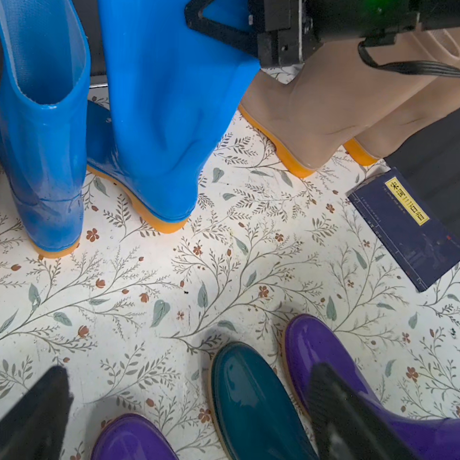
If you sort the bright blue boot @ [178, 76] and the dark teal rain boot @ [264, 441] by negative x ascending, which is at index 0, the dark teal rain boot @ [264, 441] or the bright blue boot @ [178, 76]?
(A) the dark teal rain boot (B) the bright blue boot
(A) the dark teal rain boot
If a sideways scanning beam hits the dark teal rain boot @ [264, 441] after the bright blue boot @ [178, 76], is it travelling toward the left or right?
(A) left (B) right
(B) right
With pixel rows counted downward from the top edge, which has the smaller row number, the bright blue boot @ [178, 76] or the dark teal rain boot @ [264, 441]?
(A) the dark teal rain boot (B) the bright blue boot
(B) the bright blue boot
